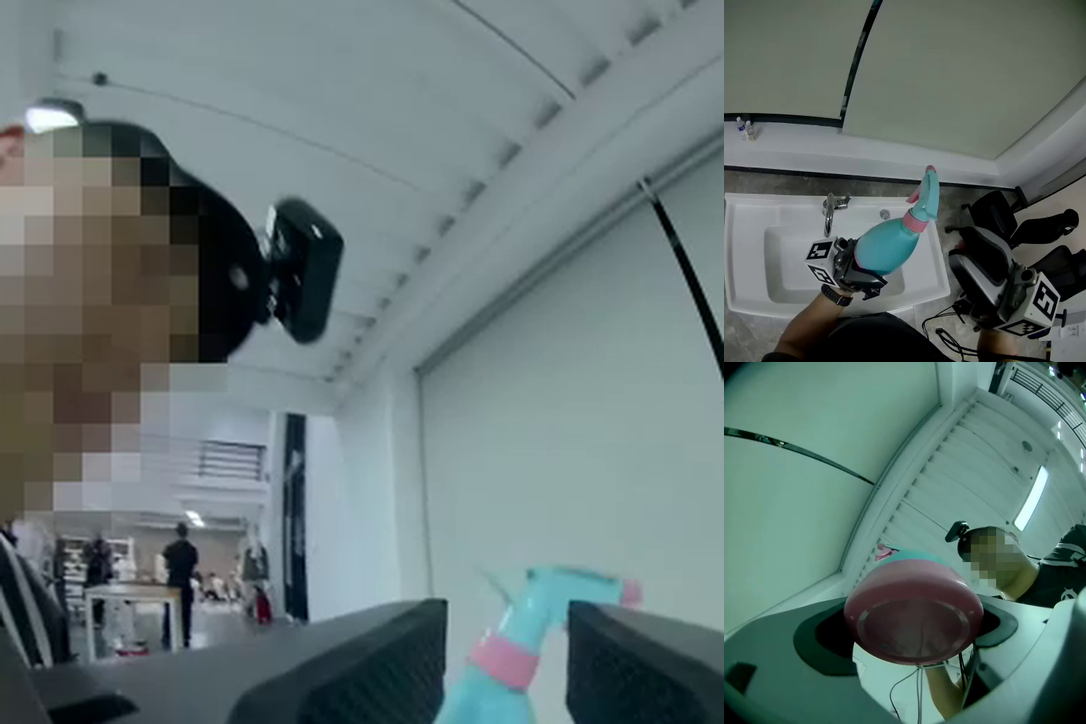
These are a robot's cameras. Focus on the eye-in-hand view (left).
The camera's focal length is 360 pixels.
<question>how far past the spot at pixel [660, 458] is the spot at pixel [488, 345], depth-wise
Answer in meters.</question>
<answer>1.04</answer>
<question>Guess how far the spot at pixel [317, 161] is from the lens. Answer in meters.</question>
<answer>1.63</answer>
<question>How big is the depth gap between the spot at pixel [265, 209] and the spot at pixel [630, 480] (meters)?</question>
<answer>0.97</answer>
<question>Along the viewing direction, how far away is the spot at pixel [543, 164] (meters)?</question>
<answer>1.33</answer>
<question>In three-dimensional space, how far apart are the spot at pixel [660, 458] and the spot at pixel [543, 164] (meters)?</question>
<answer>1.25</answer>
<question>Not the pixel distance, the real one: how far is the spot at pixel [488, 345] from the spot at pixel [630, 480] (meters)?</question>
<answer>1.09</answer>
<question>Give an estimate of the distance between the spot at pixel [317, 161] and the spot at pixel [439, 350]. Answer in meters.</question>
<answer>1.27</answer>
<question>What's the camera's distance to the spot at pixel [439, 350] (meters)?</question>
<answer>2.33</answer>
